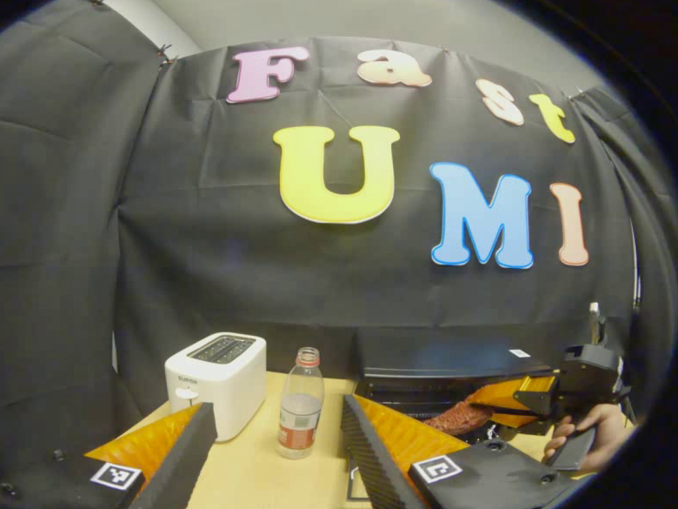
the surface at 171,299 z-depth: 691 mm.
estimated 3D distance, the surface at 481,170 to the surface at 452,125: 175 mm.
the surface at 128,338 camera depth: 648 mm.
farther from viewpoint the surface at 481,170 vs the surface at 398,477: The surface at 481,170.
depth reading for the surface at 224,157: 723 mm.
depth at the surface at 452,125: 736 mm.
